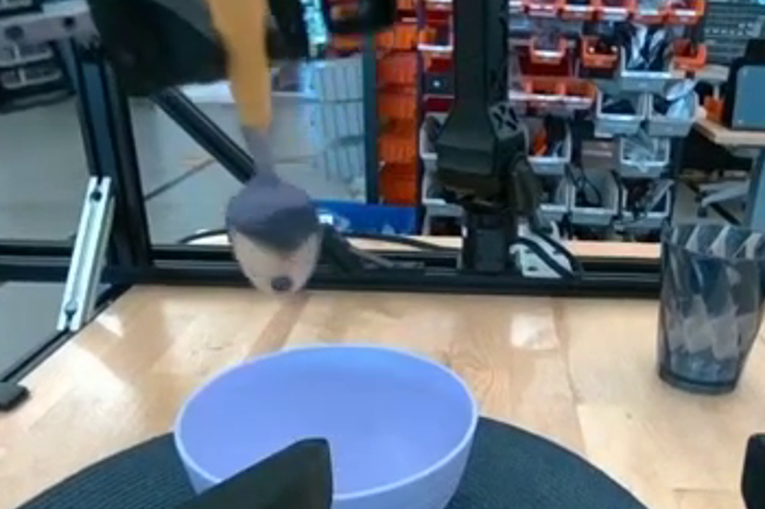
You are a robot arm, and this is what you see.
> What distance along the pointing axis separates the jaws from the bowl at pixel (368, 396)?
11.4 inches forward.
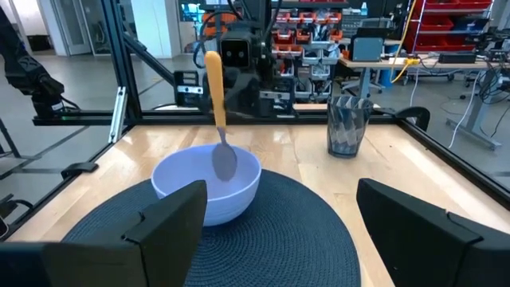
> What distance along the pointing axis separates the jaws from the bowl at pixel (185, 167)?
10.6 inches forward.
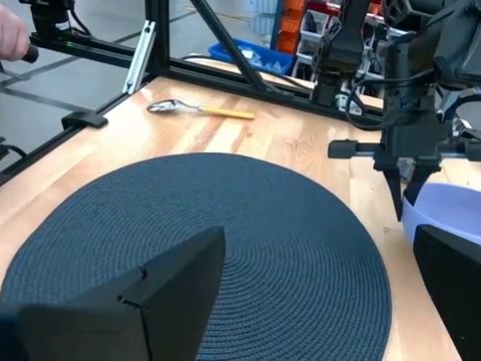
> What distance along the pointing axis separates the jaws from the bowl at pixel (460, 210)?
11.6 inches forward.
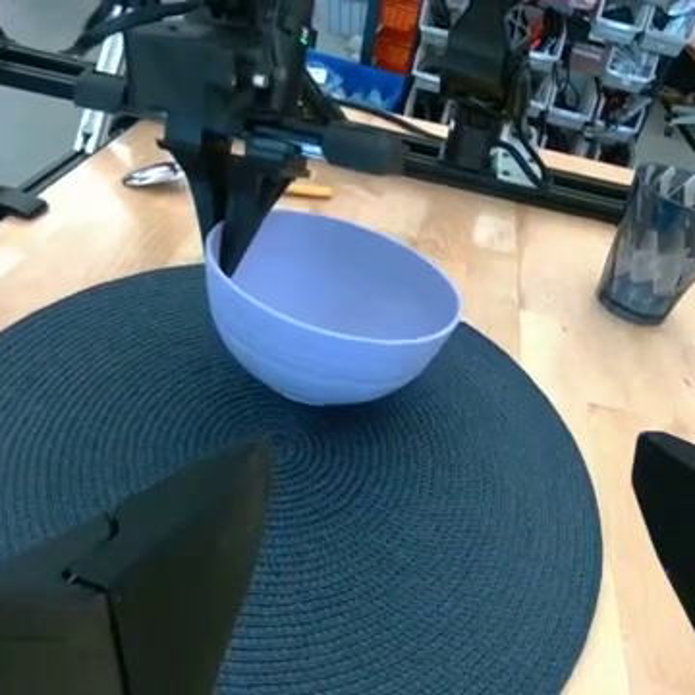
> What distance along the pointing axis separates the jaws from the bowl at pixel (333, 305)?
12.4 inches forward.
